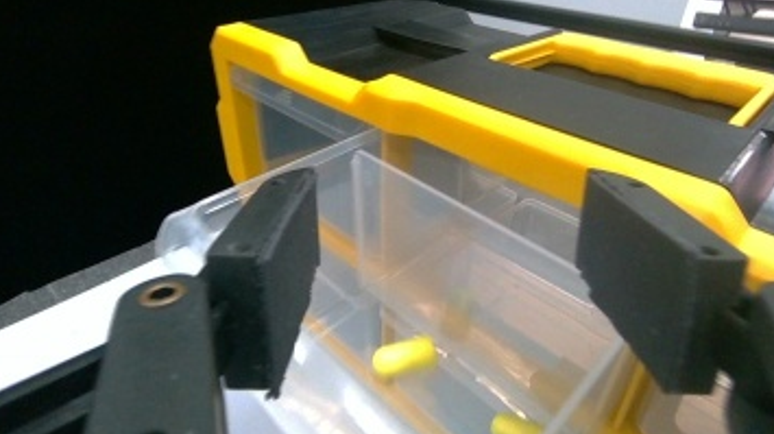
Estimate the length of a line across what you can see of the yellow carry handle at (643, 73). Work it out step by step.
Real span ≈ 11.1 cm
Edge pixels: (520, 45), (769, 103)
Span in the image = sqrt((769 - 520)^2 + (103 - 45)^2) = 256 px
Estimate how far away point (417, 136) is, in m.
0.181
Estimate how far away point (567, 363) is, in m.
0.153
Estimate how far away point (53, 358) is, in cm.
44.2
